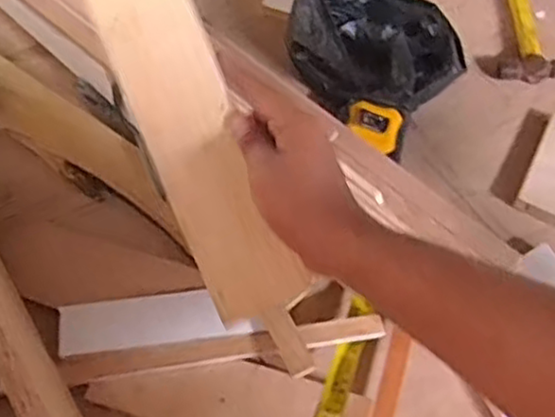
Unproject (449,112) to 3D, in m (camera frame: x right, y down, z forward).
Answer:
(0.193, -0.108, 0.784)

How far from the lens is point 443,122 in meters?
0.78

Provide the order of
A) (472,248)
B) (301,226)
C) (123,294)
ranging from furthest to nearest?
1. (123,294)
2. (472,248)
3. (301,226)

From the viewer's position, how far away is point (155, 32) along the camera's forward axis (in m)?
0.50

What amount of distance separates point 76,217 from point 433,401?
0.39 metres

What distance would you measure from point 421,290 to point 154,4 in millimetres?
272

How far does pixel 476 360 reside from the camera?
408 mm

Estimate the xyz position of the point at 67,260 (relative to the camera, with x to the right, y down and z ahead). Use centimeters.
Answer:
(-20.8, 5.1, 70.4)

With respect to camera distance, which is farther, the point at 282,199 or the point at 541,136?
the point at 541,136

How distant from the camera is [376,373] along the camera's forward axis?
25.42 inches

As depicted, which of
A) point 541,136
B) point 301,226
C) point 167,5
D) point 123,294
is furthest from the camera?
point 541,136

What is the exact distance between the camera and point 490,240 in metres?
0.62

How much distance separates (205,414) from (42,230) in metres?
0.25

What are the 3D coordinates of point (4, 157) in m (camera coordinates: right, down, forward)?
(-0.292, -0.055, 0.755)

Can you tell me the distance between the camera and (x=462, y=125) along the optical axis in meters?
0.78

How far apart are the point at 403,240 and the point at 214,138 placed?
152 millimetres

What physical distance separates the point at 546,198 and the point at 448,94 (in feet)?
0.52

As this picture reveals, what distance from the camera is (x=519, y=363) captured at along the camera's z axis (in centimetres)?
38.6

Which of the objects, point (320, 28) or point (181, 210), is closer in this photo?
point (181, 210)

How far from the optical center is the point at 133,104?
0.49m

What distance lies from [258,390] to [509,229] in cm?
31.0

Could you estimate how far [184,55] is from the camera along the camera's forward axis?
498mm

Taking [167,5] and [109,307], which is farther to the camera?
[109,307]
